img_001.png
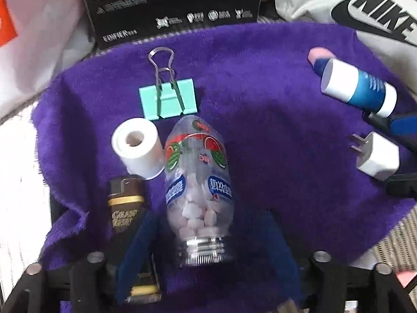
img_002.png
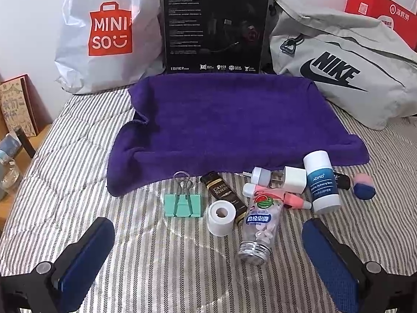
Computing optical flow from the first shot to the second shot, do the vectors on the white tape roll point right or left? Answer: Right
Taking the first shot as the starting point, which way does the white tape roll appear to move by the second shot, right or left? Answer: Right
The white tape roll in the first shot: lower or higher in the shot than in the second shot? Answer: Higher
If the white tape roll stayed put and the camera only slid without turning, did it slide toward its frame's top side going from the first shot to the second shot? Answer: Yes
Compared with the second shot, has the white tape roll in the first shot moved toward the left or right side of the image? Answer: Left
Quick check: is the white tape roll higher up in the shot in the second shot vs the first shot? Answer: No
